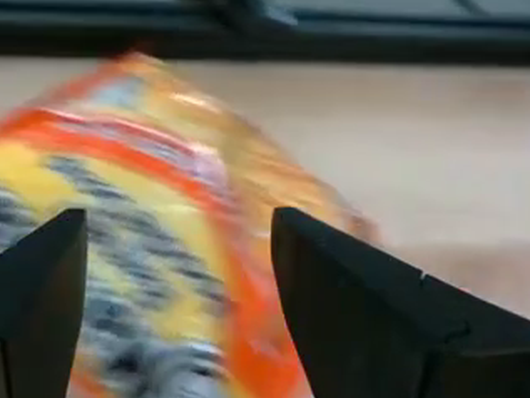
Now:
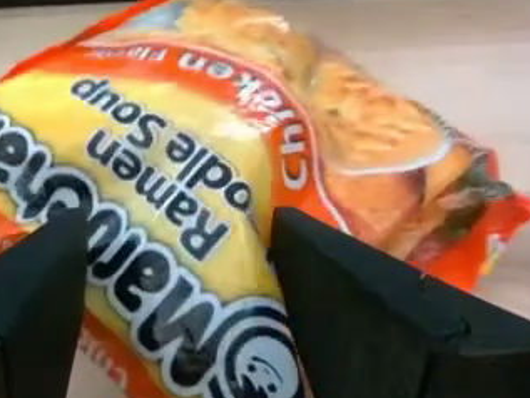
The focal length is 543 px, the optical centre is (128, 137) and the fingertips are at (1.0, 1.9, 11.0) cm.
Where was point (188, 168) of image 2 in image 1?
[143, 238]
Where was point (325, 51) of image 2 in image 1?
[249, 129]
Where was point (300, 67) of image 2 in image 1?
[230, 145]
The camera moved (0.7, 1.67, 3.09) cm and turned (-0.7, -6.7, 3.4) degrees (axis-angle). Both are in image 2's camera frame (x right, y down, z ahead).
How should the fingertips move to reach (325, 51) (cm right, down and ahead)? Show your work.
Same point in image 1: (249, 129)
Lens distortion: small
Without the rotation = (249, 129) rotated by (0.7, 6.7, -3.4) degrees = (317, 113)
Shift in y = 113 - 51 = 62 px
Pixels from centre = 113 - 137 = -24 px
Depth = (focal length · move down - pixels from centre · move ahead) / shift = (543 · 1.67 - (-24) · 3.09) / 62 = (906.81 - (-74.16)) / 62 = 980.97 / 62 = 15.8 cm
Right of the camera = (x - centre x) · depth / focal length = (325 - 128) · 15.8 / 543 = 5.7 cm
Down from the camera = (y - centre y) · depth / focal length = (51 - 137) · 15.8 / 543 = -2.5 cm
Offset = (right, down, depth) - fingertips = (5.7, -2.5, 15.8) - (1.0, 1.9, 11.0) = (4.7, -4.4, 4.8) cm
Between the fingers? no
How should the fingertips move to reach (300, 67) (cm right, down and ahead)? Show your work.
Same point in image 1: (230, 145)
Lens distortion: small
Without the rotation = (230, 145) rotated by (0.7, 6.7, -3.4) degrees = (298, 130)
Shift in y = 130 - 67 = 63 px
Pixels from centre = 130 - 137 = -7 px
Depth = (focal length · move down - pixels from centre · move ahead) / shift = (543 · 1.67 - (-7) · 3.09) / 63 = (906.81 - (-21.63)) / 63 = 928.44 / 63 = 14.7 cm
Right of the camera = (x - centre x) · depth / focal length = (300 - 128) · 14.7 / 543 = 4.7 cm
Down from the camera = (y - centre y) · depth / focal length = (67 - 137) · 14.7 / 543 = -1.9 cm
Offset = (right, down, depth) - fingertips = (4.7, -1.9, 14.7) - (1.0, 1.9, 11.0) = (3.7, -3.8, 3.7) cm
Between the fingers? no
